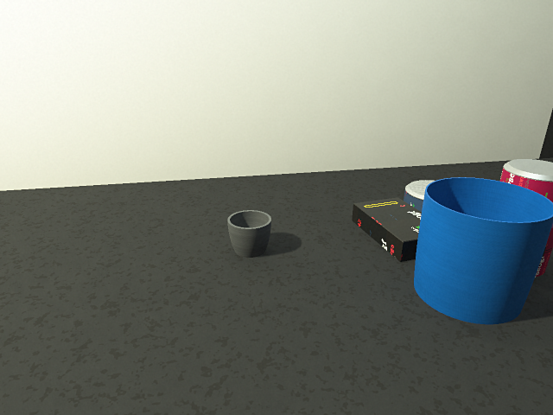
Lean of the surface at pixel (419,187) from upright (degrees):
90
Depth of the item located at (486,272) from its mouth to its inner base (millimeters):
104
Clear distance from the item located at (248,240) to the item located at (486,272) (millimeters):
168
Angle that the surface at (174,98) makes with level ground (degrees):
90
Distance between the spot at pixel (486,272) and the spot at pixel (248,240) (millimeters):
250
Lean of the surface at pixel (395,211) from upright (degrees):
90
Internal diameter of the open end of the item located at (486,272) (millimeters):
110
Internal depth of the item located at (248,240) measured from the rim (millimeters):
40
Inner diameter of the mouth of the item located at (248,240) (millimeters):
47
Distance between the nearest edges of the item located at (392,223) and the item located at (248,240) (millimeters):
136
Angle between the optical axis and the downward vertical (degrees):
66
